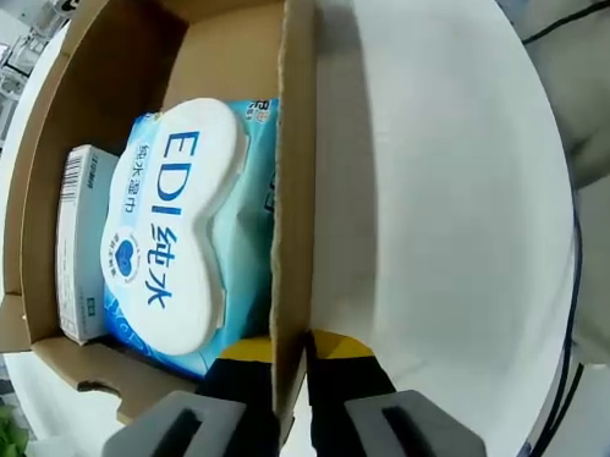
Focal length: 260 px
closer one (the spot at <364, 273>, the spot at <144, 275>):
spot at <144, 275>
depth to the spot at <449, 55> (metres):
0.13
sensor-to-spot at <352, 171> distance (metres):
0.14
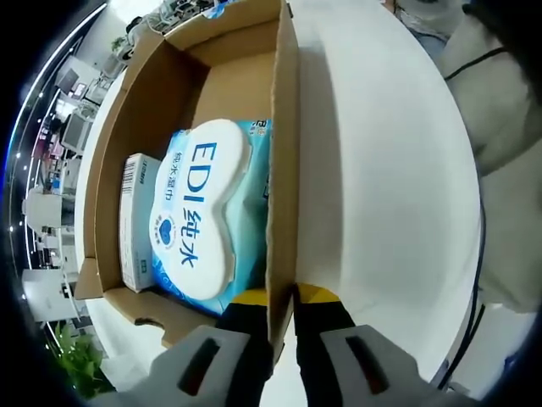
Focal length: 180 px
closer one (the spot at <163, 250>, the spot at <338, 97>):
spot at <163, 250>
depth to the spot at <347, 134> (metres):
0.14
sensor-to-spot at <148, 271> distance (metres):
0.11
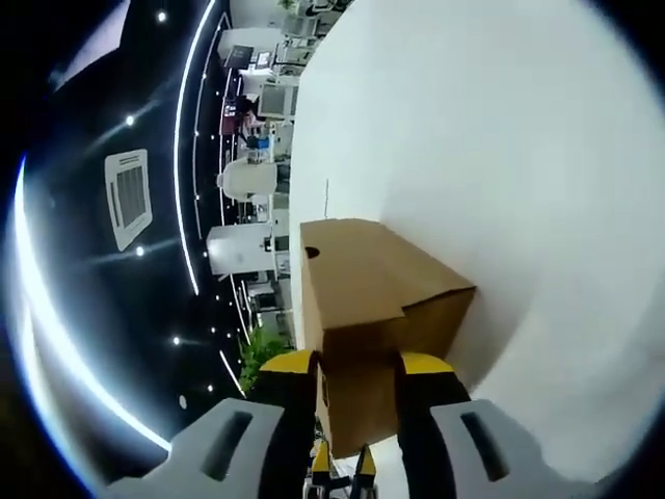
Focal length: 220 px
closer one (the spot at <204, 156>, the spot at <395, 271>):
spot at <395, 271>
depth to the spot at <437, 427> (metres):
0.05
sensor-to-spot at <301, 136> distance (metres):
0.67
